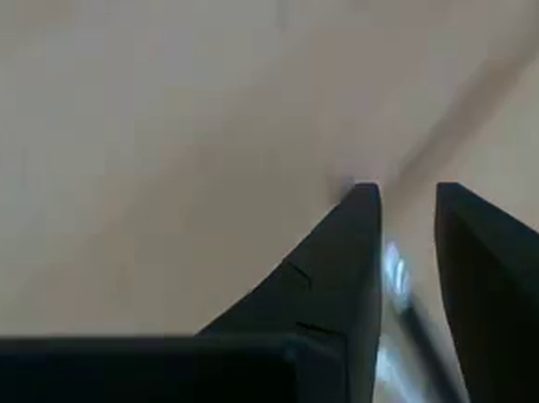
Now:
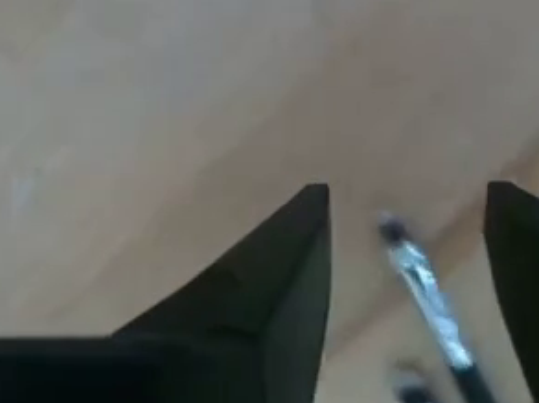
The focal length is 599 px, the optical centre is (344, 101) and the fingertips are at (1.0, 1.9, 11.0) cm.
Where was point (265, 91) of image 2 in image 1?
[231, 83]
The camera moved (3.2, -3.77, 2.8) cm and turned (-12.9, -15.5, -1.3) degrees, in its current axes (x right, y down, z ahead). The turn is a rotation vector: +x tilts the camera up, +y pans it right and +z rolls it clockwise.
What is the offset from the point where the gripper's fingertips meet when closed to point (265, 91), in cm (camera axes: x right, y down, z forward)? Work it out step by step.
Match in image 1: (231, 83)
Lens distortion: small
Corrected for the turn = (231, 83) rotated by (12.9, 15.5, 1.3) degrees = (396, -56)
Shift in y = -56 − 91 = -147 px
Pixels from centre = -56 − 101 = -157 px
Depth = (focal length × move down − pixels from centre × move ahead) ÷ shift = (599 × (-3.77) − (-157) × 2.8) ÷ (-147) = (-2258.23 − (-439.6)) ÷ (-147) = -1818.63 ÷ (-147) = 12.4 cm
Right of the camera = (x − centre x) × depth ÷ focal length = (265 − 344) × 12.4 ÷ 599 = -1.6 cm
Down from the camera = (y − centre y) × depth ÷ focal length = (91 − 101) × 12.4 ÷ 599 = -0.2 cm
Offset = (right, down, depth) − fingertips = (-1.6, -0.2, 12.4) − (1.0, 1.9, 11.0) = (-2.6, -2.1, 1.4) cm
Between the fingers? no
